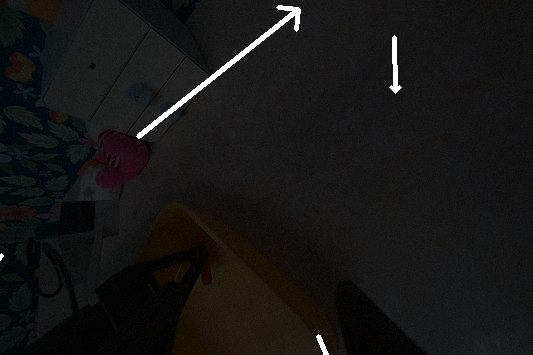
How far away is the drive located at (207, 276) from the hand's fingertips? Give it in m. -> The gap is 0.167 metres.
